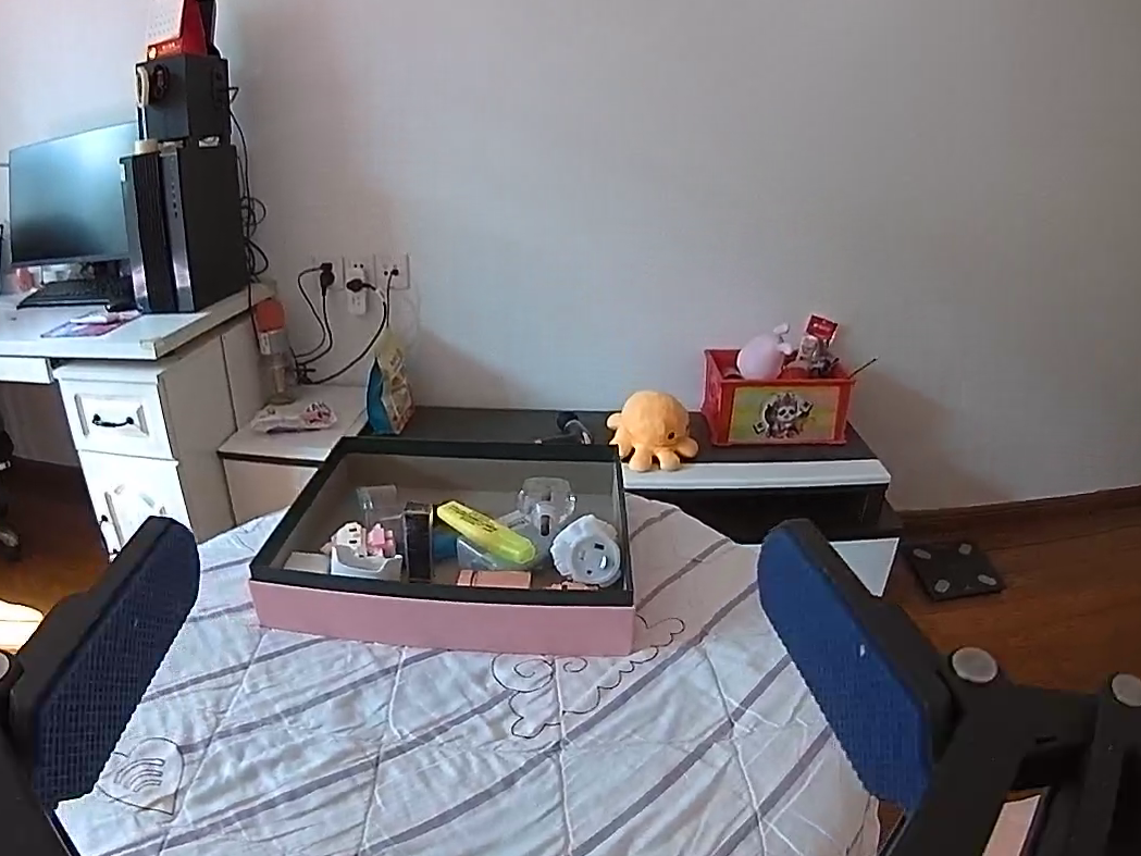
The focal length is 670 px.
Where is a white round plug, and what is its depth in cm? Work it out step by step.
Position in the image: (587, 549)
Edge pixels: (550, 550), (621, 550)
Apparent size = 621 - 550 = 71 px
Physical size ~ 5.3 cm
Depth = focal length * physical size / apparent size = 670 * 5.3 / 71 = 50.0 cm
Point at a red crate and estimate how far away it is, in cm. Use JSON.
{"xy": [778, 410], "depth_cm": 138.3}
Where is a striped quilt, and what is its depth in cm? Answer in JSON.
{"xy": [444, 767], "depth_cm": 34.3}
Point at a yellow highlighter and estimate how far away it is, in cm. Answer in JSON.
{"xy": [484, 530], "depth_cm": 51.9}
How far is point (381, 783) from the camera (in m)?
0.330
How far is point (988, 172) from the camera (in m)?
1.341
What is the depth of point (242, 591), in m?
0.513
